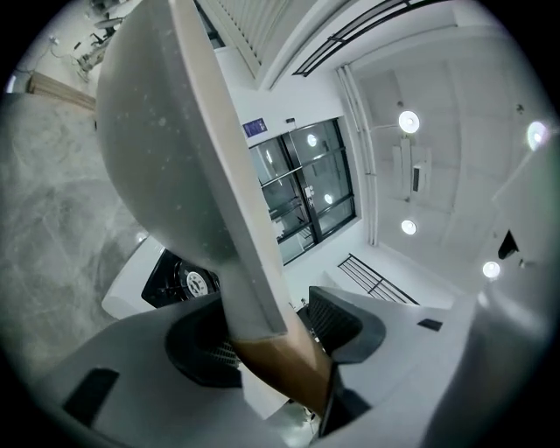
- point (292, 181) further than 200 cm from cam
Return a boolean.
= True
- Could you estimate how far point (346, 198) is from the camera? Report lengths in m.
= 4.073
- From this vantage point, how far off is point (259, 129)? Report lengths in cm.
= 221.9
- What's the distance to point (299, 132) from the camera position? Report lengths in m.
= 2.789
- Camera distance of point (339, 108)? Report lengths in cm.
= 258.5
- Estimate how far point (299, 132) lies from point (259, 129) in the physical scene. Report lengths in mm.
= 1111
